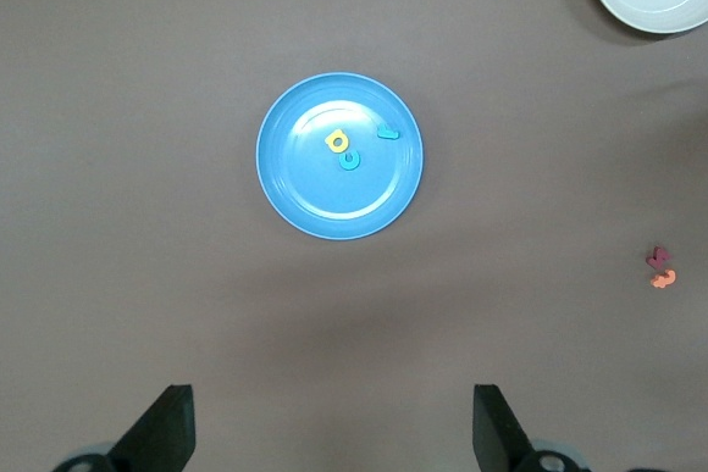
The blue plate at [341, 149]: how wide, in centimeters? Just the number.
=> 19.7
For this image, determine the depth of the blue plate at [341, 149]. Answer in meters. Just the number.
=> 0.571
